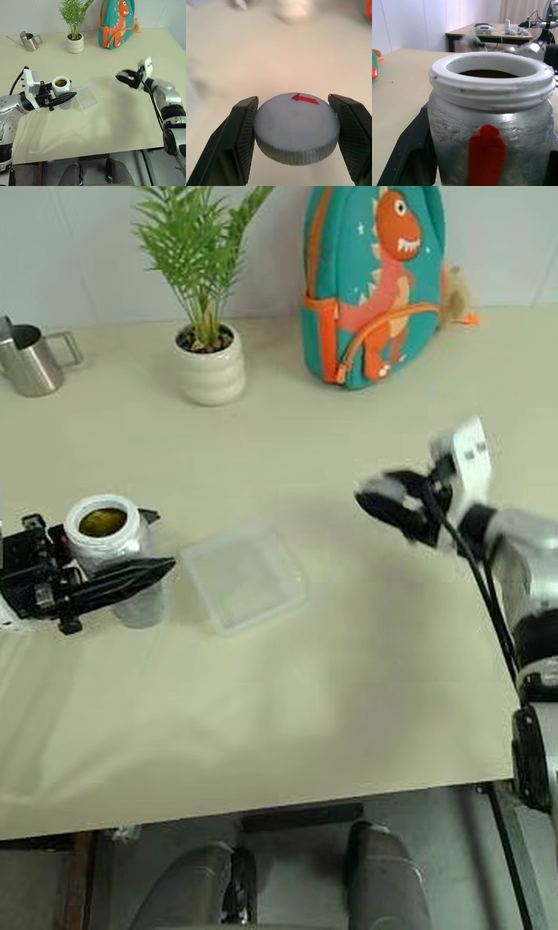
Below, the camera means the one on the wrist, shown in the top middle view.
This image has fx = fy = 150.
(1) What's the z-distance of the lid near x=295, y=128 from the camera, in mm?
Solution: The camera is 75 mm from the lid near x=295, y=128.
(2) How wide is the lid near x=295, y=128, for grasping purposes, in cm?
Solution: 4.4 cm
